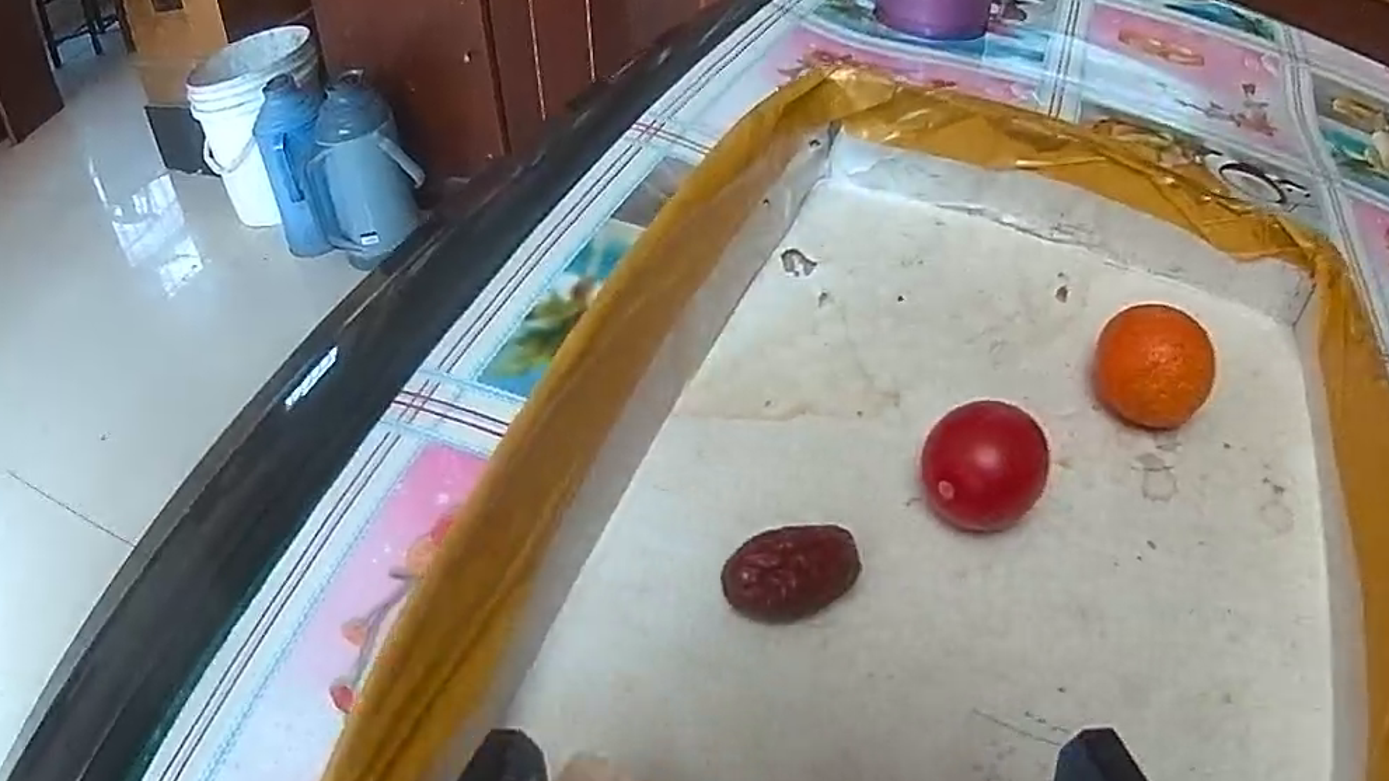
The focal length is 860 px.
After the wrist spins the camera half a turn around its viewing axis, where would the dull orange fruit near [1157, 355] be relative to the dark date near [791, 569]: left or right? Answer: left
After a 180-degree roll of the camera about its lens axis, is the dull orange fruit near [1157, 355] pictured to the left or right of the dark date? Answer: left
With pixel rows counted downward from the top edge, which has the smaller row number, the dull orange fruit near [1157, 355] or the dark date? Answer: the dull orange fruit
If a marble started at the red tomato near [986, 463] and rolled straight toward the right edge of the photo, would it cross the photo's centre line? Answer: no
